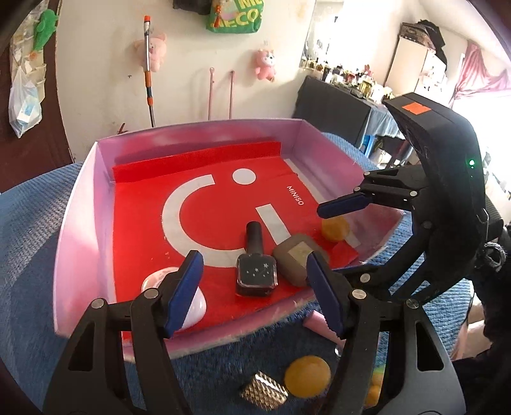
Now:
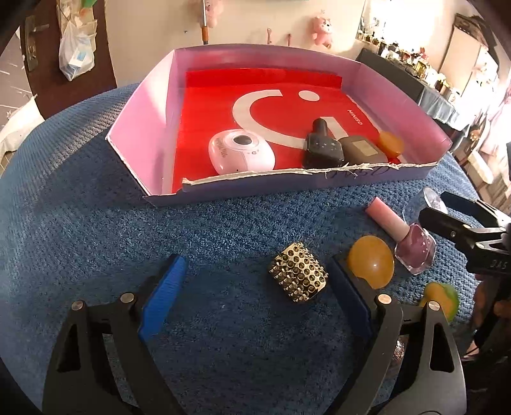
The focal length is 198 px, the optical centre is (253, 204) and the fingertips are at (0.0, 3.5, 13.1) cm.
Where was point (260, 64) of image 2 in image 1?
[190, 146]
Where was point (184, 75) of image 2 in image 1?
[112, 171]
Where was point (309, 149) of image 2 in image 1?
[240, 281]
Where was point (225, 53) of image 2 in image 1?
[153, 137]
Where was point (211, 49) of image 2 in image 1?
[137, 135]
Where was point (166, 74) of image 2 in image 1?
[90, 188]
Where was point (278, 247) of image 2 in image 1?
[223, 377]
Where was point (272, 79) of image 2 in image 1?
[205, 160]
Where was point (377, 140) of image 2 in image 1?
[319, 229]
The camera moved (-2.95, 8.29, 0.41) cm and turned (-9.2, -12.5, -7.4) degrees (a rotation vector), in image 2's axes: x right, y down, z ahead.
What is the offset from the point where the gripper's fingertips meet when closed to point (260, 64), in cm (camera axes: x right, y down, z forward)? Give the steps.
Match in image 1: (190, 146)
Lens distortion: too large to triangulate
Depth by eye ~ 24.1 cm
Right of the camera ~ 1.0 cm
Down from the camera ~ -20.7 cm
Offset = (right, down, depth) - fingertips = (1.0, -20.7, 24.1) - (0.0, 3.5, 13.1) = (1.0, -24.2, 11.0) cm
Would the fingertips close on that exact spot? no
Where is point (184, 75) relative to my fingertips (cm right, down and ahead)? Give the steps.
Match in image 1: (112, 171)
Lens distortion: too large to triangulate
Depth by eye ~ 22.8 cm
Right of the camera ~ -9.9 cm
Down from the camera ~ -18.5 cm
Offset = (right, down, depth) - fingertips = (-9.9, -18.5, 22.8) - (0.0, 3.5, 13.1) = (-9.9, -22.0, 9.7) cm
Would the fingertips close on that exact spot? no
